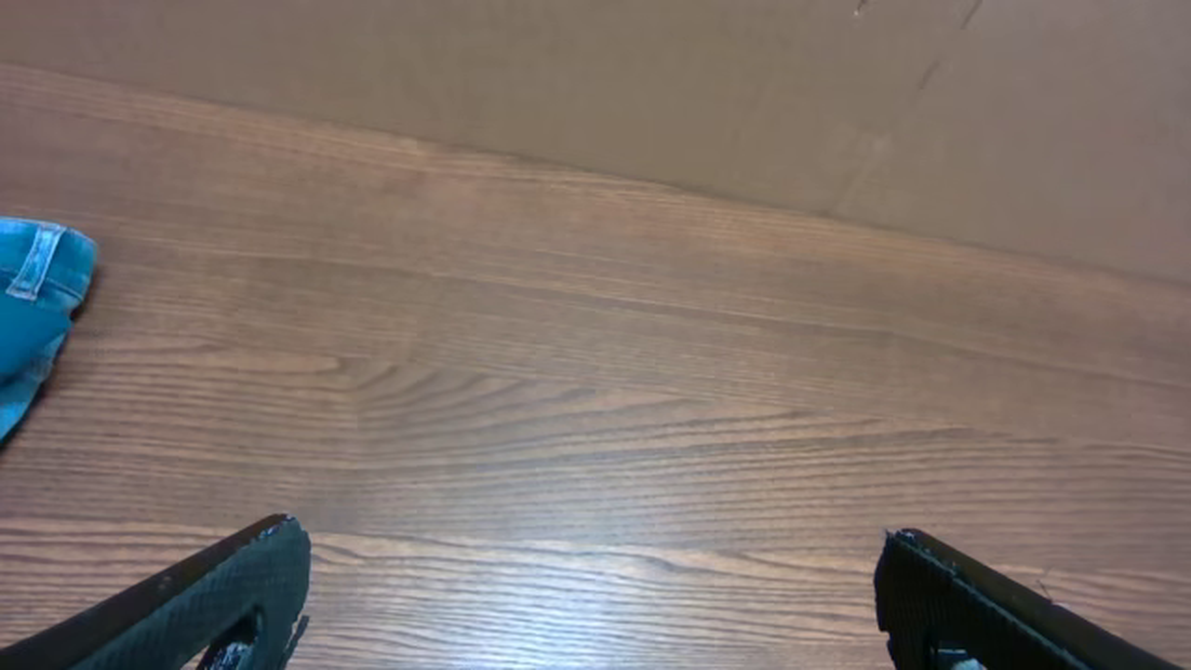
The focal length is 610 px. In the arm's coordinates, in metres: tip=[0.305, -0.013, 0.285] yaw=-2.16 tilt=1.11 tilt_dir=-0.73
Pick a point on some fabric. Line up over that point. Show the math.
Fabric: pixel (47, 252)
Where the gripper would land: below the image
Gap right in the image ≈ -0.276 m
Gap up in the image ≈ 0.226 m
Image right, in the arm's axes = (cos(yaw), sin(yaw)) = (cos(-2.16), sin(-2.16)) = (-0.556, -0.831)
Image up, in the arm's axes = (-sin(yaw), cos(yaw)) = (0.831, -0.556)
Move = gap right × image right + gap up × image up = -0.276 × (-0.556, -0.831) + 0.226 × (0.831, -0.556) = (0.341, 0.104) m
Target = tip + move = (0.305, -0.013) + (0.341, 0.104) = (0.646, 0.091) m
Distance to move = √(0.341² + 0.104²) = 0.357 m
Already lined up (within 0.02 m)? 0.357 ≥ 0.02, so no
